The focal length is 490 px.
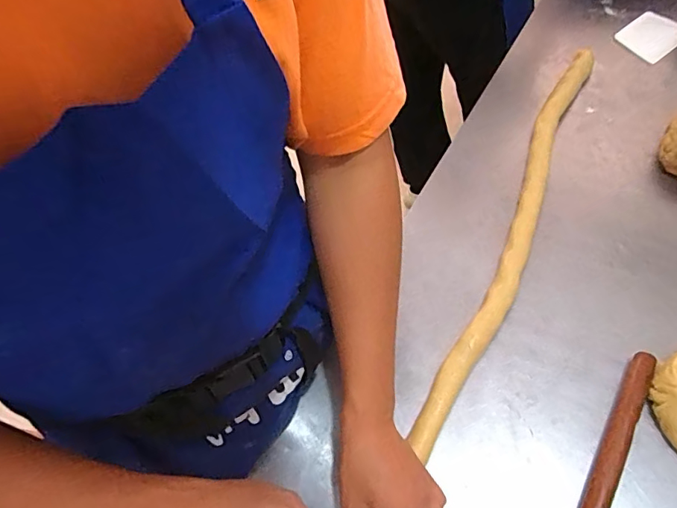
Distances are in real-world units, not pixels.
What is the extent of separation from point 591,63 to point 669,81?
0.433ft

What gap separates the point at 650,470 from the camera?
1.516ft

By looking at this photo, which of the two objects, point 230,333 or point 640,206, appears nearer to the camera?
point 230,333

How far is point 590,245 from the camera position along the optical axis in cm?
63.8

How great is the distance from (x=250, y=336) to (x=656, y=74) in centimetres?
80.5

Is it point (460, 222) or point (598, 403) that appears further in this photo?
point (460, 222)

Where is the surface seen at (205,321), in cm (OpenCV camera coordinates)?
(-9.3, 5.1, 37.0)

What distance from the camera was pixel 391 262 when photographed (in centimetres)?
44.5

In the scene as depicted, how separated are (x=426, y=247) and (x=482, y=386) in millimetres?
210

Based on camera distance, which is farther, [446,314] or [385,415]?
[446,314]

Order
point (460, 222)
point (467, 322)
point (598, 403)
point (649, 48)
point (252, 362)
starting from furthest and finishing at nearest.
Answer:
point (649, 48), point (460, 222), point (467, 322), point (598, 403), point (252, 362)

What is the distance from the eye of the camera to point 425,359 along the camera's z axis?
0.59 m

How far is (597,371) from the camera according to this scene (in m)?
0.54

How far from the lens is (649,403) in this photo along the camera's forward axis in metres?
0.49

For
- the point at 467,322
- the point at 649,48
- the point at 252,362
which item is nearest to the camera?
the point at 252,362

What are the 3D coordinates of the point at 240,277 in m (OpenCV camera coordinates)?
(-0.068, 0.019, 0.371)

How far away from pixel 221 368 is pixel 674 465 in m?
0.48

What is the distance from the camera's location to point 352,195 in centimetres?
43.5

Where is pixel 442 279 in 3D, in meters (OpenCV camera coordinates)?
(0.144, 0.036, 0.647)

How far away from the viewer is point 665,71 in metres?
0.78

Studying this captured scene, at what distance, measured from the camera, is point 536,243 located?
660 mm

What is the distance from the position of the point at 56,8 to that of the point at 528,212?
57.5 cm

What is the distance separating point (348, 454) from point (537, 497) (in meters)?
0.22
